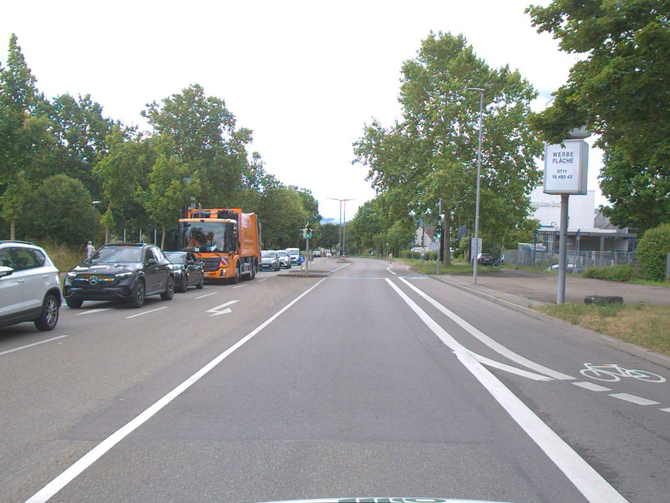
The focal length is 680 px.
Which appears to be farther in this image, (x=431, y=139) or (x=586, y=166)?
(x=431, y=139)

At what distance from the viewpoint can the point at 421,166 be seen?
48642 mm

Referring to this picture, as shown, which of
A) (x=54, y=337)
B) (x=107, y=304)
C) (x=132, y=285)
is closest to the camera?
(x=54, y=337)

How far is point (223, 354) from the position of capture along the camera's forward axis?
382 inches

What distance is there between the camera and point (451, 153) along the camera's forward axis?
51387 mm

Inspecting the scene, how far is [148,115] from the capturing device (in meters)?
69.5

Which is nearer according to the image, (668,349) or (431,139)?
(668,349)

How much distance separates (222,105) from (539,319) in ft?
199

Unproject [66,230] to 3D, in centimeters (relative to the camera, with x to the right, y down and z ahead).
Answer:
(-1585, -117, 4050)

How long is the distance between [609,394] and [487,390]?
128 centimetres

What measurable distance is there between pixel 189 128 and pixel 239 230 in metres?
35.7

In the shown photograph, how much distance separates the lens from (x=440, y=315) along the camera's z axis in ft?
52.5

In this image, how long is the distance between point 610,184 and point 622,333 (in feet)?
95.7

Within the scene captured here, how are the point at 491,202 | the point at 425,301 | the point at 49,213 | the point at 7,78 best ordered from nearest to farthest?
the point at 425,301 → the point at 7,78 → the point at 49,213 → the point at 491,202

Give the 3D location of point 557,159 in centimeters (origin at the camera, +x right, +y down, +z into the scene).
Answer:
(592, -233, 1778)

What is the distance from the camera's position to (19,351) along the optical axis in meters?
9.95

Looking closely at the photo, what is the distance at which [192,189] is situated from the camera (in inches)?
1491

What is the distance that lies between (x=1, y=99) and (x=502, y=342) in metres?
18.1

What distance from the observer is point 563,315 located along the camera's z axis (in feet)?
47.2

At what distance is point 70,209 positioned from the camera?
1683 inches

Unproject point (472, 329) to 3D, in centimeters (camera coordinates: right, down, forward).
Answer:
(267, 144, 1302)

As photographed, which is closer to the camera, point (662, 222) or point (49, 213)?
point (662, 222)

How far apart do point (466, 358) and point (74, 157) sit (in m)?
50.3
